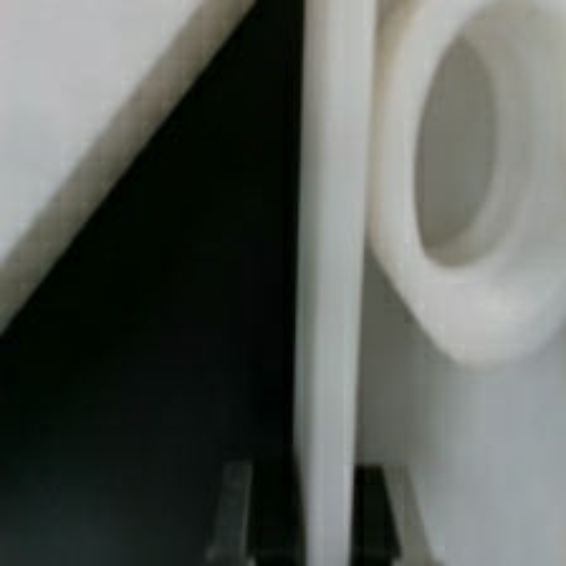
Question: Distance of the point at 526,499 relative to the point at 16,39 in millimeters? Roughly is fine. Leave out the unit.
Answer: 108

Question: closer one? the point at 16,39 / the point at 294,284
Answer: point at 16,39

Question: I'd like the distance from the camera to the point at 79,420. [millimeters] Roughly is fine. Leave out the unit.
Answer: 97

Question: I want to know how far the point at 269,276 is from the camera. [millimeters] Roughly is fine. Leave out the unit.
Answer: 100

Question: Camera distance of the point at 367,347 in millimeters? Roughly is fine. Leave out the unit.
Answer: 80

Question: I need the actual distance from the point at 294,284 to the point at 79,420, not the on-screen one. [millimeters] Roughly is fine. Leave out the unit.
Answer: 55

